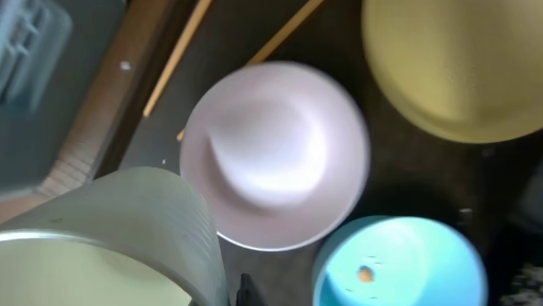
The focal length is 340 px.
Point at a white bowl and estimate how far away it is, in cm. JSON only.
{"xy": [275, 155], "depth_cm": 26.3}
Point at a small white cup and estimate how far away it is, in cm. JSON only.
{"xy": [48, 298], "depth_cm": 11.5}
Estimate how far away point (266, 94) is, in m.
0.24
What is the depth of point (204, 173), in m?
0.26
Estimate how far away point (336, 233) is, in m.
0.26
